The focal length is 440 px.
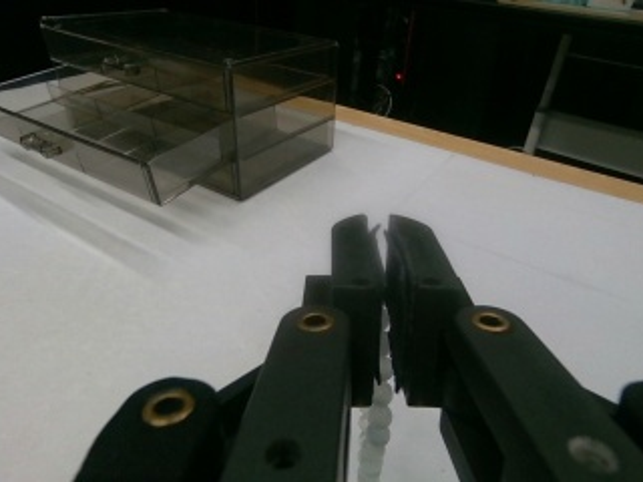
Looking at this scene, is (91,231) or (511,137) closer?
(91,231)

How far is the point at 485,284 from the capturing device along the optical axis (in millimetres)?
277

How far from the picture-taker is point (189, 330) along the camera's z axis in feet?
0.784

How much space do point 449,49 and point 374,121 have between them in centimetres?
140.6

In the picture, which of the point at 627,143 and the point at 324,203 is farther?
the point at 627,143

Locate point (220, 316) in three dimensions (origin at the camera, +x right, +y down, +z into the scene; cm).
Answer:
(-5.6, 4.2, 24.8)

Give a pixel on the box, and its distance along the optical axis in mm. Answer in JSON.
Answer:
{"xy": [189, 69], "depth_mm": 315}

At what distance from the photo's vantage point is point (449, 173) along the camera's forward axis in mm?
404

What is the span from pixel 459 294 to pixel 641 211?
37.7cm

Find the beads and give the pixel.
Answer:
(380, 400)

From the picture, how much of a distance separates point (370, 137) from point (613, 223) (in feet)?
0.799

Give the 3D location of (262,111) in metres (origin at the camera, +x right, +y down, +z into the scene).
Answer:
(-0.044, -0.098, 0.331)

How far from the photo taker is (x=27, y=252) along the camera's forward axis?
11.43 inches

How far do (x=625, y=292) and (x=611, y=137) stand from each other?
4.772 feet

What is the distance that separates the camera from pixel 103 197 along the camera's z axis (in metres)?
0.349

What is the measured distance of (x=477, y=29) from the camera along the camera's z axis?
1.578 m

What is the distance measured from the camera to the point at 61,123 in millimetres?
428

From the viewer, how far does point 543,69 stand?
4.719ft

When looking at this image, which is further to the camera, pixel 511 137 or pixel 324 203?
pixel 511 137
